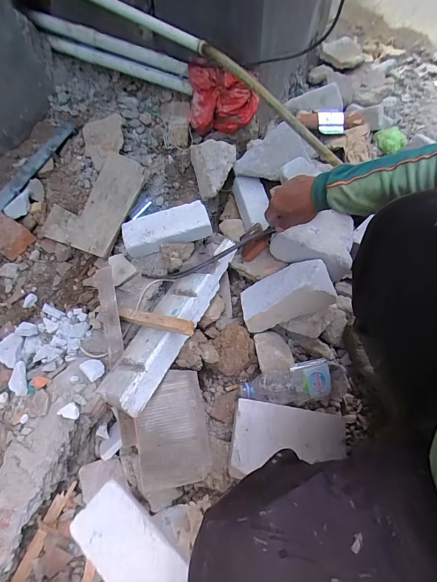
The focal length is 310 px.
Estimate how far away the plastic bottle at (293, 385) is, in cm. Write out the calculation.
Opposite edges: (239, 396), (345, 375)
Real size ≈ 22.1 cm
Size in pixels = √((345 - 239)² + (396 - 375)²) = 108 px
Depth = focal length × real size / size in pixels = 310 × 22.1 / 108 = 63.4 cm
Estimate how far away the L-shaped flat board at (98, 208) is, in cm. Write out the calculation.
Opposite edges: (118, 153), (72, 247)
Real size ≈ 24.9 cm
Size in pixels = √((118 - 72)² + (247 - 153)²) = 105 px
Depth = focal length × real size / size in pixels = 310 × 24.9 / 105 = 73.5 cm
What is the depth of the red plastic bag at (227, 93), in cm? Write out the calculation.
Opposite edges: (203, 60), (203, 136)
Real size ≈ 18.9 cm
Size in pixels = 136 - 60 = 76 px
Depth = focal length × real size / size in pixels = 310 × 18.9 / 76 = 77.1 cm
